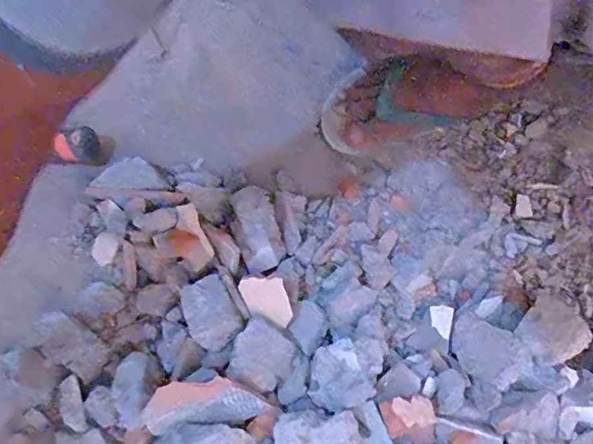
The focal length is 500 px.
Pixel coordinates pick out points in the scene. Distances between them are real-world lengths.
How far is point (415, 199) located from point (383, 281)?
105 millimetres

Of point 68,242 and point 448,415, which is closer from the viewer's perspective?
point 448,415

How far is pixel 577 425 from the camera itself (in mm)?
432

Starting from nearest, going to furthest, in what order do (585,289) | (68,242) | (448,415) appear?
(448,415), (585,289), (68,242)

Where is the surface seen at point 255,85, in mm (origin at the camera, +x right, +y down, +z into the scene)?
(-49, -167, 617)

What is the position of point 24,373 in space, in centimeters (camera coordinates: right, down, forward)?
(-25.7, 14.4, 49.9)

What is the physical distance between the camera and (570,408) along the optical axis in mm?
435

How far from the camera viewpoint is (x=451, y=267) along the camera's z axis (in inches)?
20.13

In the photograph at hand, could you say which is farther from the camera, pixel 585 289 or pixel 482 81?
pixel 482 81

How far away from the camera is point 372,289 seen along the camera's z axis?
1.642 feet

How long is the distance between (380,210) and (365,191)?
0.089 ft

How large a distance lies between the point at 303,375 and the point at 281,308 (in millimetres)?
64

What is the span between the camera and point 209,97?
594mm

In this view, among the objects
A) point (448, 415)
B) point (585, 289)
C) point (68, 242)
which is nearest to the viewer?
point (448, 415)

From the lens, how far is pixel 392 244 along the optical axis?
0.522 m

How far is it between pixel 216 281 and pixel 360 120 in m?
0.242

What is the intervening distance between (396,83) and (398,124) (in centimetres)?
4.6

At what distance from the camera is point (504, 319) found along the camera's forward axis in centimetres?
47.2

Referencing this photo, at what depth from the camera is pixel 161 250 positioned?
1.689 ft

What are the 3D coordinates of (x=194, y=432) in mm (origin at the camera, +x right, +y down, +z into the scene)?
(-81, 169, 411)

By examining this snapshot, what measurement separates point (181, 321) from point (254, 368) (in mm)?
84

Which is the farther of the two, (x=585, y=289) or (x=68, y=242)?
(x=68, y=242)

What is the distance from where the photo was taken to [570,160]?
54.6 cm
